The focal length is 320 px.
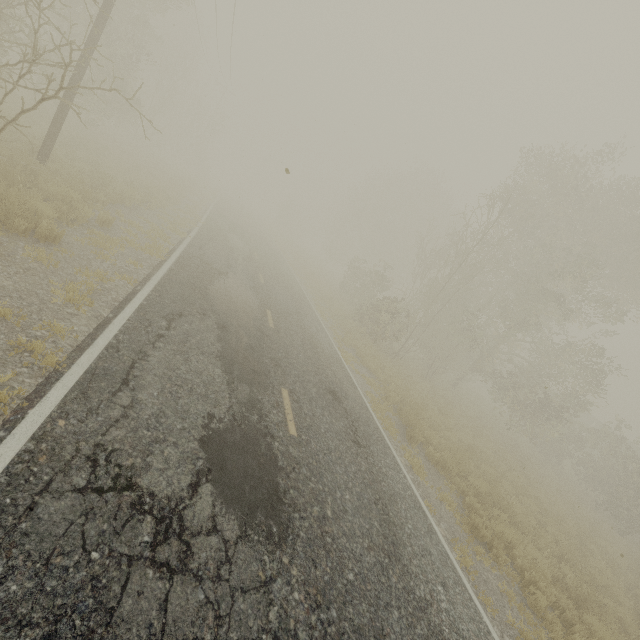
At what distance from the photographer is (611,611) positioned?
7.79 meters

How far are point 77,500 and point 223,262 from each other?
11712mm

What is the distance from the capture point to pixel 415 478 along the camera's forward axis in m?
8.50

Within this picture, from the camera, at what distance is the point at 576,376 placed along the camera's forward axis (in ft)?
62.6

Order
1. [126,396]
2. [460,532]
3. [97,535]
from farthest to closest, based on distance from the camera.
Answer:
[460,532], [126,396], [97,535]

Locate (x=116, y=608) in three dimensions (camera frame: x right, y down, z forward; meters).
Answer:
(-1.66, 2.36, 2.61)

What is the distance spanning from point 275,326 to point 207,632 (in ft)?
27.7

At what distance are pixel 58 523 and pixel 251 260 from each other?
15.9 m

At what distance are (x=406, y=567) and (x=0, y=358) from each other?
21.4 ft

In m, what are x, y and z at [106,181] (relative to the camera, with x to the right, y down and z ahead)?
(-8.25, -5.35, 12.36)

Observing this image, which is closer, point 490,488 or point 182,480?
point 182,480

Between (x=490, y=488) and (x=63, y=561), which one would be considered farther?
(x=490, y=488)

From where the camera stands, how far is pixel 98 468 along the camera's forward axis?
137 inches

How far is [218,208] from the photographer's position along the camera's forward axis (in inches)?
1136

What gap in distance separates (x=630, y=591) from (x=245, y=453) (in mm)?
15191

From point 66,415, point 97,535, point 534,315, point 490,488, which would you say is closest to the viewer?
point 97,535

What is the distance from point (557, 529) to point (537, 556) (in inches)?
171

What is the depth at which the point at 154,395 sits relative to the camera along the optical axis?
192 inches

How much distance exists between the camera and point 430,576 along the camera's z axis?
5293 millimetres

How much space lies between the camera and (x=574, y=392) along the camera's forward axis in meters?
19.4

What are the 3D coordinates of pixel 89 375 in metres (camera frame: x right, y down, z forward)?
(-3.24, 0.78, 4.50)

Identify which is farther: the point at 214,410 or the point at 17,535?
the point at 214,410

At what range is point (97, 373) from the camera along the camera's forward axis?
15.1 feet
